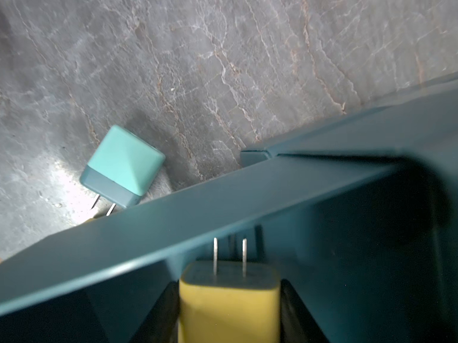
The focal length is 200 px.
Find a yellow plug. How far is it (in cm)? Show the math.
Position in the image: (226, 324)
Opposite edges: (179, 297), (280, 297)
Size in the image = 280 - 179 = 101 px
Physical size: about 4.0 cm
Depth = focal length * physical size / size in the image = 200 * 4.0 / 101 = 7.9 cm
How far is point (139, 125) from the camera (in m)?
0.163
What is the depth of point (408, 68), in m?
0.199
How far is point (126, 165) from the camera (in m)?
0.140
